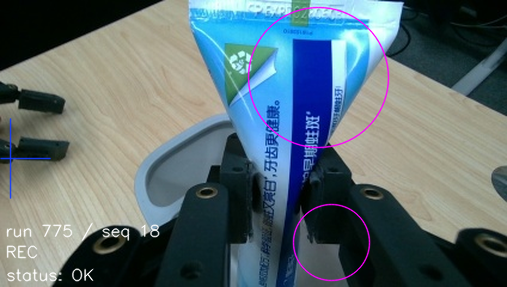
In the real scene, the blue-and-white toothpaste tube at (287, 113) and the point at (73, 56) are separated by 16.4 in, point to point.
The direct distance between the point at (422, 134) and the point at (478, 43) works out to 60.3 in.
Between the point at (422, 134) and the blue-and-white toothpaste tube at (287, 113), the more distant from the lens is the point at (422, 134).
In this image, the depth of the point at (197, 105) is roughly 12.2 in.
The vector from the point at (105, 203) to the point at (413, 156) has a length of 12.1 in.
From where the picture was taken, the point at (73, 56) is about 14.6 in away.
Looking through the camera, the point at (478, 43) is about 52.6 in away.
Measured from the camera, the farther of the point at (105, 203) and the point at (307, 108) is the point at (105, 203).
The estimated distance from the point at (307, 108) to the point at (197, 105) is 10.1 in.
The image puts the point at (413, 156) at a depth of 10.4 in.
